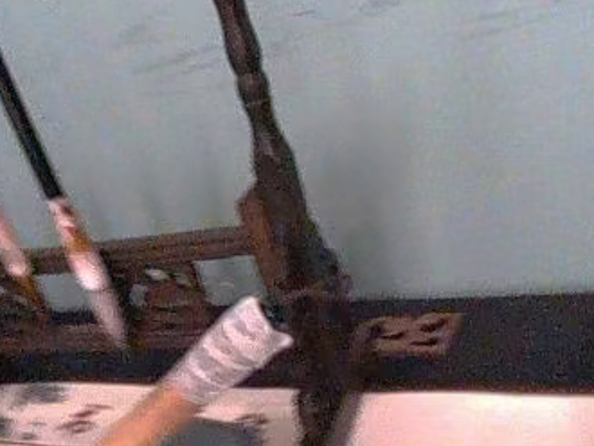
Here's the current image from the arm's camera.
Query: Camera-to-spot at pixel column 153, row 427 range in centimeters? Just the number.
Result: 18.8
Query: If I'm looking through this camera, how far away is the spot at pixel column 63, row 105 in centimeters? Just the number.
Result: 44.5
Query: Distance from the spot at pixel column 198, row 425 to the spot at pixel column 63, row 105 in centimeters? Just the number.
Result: 26.3
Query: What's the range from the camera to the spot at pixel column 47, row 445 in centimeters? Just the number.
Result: 37.6
